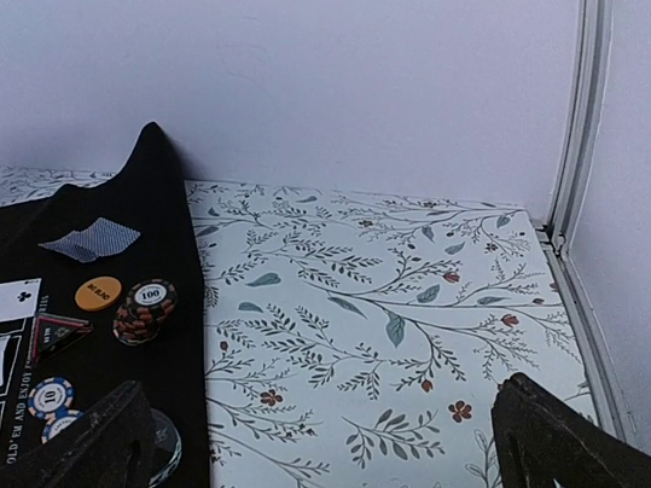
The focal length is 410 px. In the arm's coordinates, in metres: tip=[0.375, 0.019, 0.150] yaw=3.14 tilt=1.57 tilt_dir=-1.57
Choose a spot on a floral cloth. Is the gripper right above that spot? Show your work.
Floral cloth: at (371, 319)
Spot straight below the gripper: below the image
Error right in the image ~ 0.038 m
Error up in the image ~ 0.186 m
Image right, in the arm's axes = (cos(yaw), sin(yaw)) = (cos(3.14), sin(3.14)) = (-1.000, 0.002)
Image up, in the arm's axes = (-sin(yaw), cos(yaw)) = (-0.002, -1.000)
Move = error right * image right + error up * image up = 0.038 * (-1.000, 0.002) + 0.186 * (-0.002, -1.000) = (-0.038, -0.186) m
Target = tip + move = (0.375, 0.019) + (-0.038, -0.186) = (0.337, -0.167) m
Length of the move = sqrt((-0.038)**2 + (-0.186)**2) = 0.190 m
Lined up (within 0.02 m)? 0.190 >= 0.02, so no
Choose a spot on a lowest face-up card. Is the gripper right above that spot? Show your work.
Lowest face-up card: at (6, 301)
Spot straight below the gripper: below the image
Error right in the image ~ -0.314 m
Error up in the image ~ 0.183 m
Image right, in the arm's axes = (cos(yaw), sin(yaw)) = (cos(3.14), sin(3.14)) = (-1.000, 0.002)
Image up, in the arm's axes = (-sin(yaw), cos(yaw)) = (-0.002, -1.000)
Move = error right * image right + error up * image up = -0.314 * (-1.000, 0.002) + 0.183 * (-0.002, -1.000) = (0.314, -0.184) m
Target = tip + move = (0.375, 0.019) + (0.314, -0.184) = (0.689, -0.165) m
Length of the move = sqrt(0.314**2 + (-0.184)**2) = 0.364 m
Lined up (within 0.02 m)? 0.364 >= 0.02, so no
